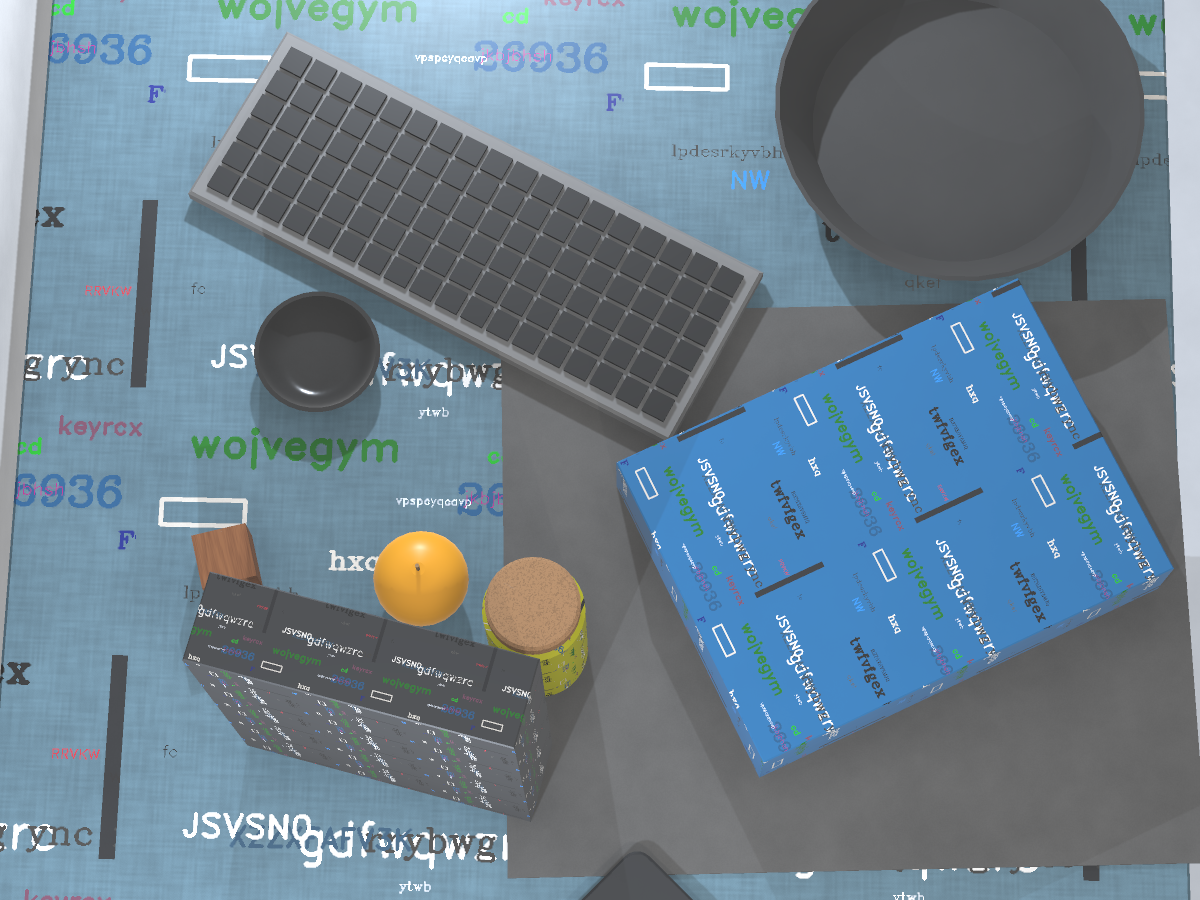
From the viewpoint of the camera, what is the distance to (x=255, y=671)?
5.140 feet

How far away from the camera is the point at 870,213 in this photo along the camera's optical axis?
1927 mm

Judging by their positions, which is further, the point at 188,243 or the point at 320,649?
the point at 188,243

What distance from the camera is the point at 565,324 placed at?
189.3cm

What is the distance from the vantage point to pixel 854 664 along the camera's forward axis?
1.79 metres

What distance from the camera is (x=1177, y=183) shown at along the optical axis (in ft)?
9.09

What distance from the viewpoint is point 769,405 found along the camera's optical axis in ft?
6.01

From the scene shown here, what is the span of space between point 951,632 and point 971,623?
0.54 inches

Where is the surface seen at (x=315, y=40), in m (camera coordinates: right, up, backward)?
(-0.191, 0.275, -1.966)

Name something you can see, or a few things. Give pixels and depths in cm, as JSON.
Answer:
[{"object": "bowl", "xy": [317, 351], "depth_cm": 190.5}, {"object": "box", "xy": [373, 695], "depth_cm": 156.3}]

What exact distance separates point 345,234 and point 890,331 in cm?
36.1

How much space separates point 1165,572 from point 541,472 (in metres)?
0.40

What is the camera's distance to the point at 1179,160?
277.7cm

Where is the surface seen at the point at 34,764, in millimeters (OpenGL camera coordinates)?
(-355, -197, -1840)

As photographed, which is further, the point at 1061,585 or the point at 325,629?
the point at 1061,585

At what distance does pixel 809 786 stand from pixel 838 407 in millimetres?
238

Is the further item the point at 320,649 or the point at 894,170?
the point at 894,170

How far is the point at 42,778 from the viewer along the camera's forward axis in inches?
72.36
